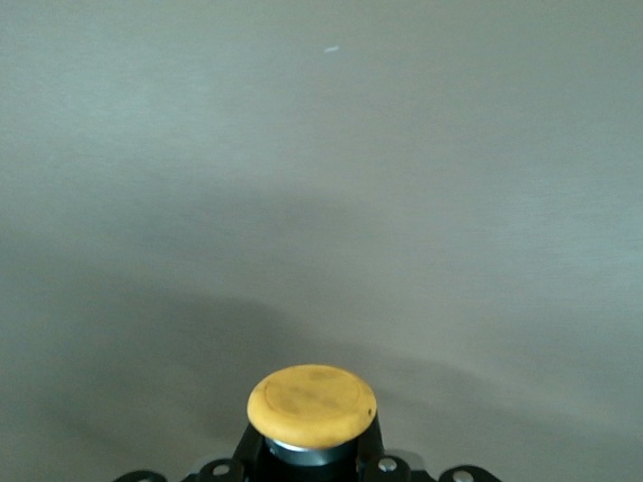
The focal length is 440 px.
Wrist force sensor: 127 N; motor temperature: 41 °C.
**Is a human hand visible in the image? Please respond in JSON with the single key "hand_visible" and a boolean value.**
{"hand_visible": false}

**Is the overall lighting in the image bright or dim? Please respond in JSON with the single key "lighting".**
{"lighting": "dim"}

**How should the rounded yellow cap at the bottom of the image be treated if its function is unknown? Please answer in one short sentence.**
Avoid pressing or striking it until its function has been confirmed.

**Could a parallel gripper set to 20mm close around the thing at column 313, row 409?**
no

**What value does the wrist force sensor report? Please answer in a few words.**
It reports 127 N.

